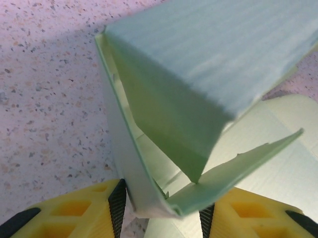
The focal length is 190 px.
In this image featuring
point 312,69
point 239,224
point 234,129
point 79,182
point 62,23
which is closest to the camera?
point 239,224

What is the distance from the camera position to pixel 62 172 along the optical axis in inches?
4.76

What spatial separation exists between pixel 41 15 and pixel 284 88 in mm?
236

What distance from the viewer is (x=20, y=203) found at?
0.362ft

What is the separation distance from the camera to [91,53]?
0.15 metres

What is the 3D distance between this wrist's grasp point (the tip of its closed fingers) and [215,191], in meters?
0.03

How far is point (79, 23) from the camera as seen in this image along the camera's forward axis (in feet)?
0.50

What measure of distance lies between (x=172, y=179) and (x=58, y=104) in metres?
0.10

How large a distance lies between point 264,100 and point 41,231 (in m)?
0.20

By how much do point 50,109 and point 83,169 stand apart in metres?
0.05

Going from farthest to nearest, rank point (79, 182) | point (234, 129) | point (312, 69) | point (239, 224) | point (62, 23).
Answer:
point (312, 69) → point (234, 129) → point (62, 23) → point (79, 182) → point (239, 224)

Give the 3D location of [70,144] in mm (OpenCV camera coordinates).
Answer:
(-58, 17, 127)

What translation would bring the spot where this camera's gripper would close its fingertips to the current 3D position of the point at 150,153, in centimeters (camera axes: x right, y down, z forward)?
(-0.8, -0.8, 5.1)

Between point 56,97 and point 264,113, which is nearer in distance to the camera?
point 56,97

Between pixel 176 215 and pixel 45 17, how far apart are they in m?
0.17

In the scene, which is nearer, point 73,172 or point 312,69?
point 73,172

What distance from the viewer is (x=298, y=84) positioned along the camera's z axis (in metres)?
0.21

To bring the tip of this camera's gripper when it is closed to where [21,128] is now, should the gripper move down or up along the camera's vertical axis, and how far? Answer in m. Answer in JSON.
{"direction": "up", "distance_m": 0.028}

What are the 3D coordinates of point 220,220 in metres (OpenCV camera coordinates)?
(0.020, 0.033, 0.062)

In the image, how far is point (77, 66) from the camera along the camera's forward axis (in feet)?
0.47

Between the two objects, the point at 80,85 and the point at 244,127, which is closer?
the point at 80,85

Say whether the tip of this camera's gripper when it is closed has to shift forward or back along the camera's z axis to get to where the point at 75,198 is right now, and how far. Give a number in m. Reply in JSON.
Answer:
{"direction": "back", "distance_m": 0.023}

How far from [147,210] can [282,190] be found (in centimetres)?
14.7

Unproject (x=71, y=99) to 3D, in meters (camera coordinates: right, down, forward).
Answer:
(-0.061, -0.014, 0.135)

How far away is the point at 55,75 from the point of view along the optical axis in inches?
5.34

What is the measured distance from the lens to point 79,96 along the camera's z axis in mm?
137

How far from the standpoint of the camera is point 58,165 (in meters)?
0.12
